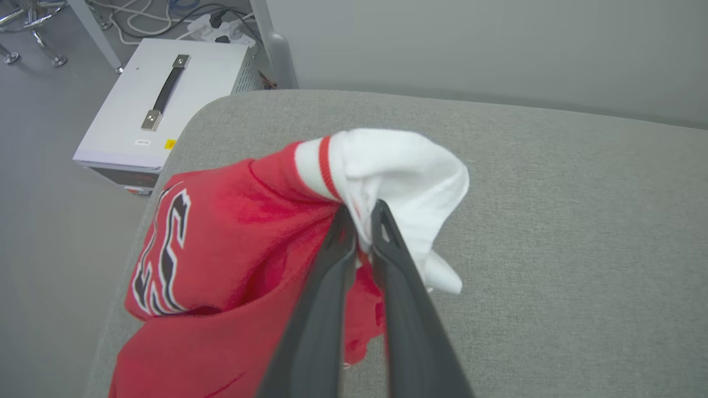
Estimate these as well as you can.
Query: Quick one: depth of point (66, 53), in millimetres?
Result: I'd estimate 840 mm.
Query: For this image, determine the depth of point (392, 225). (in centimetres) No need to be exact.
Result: 9 cm, roughly.
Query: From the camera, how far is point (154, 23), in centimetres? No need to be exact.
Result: About 88 cm.
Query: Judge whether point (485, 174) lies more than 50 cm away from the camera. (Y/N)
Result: N.
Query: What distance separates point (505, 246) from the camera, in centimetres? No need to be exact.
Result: About 24 cm.
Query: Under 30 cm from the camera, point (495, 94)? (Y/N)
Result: N.
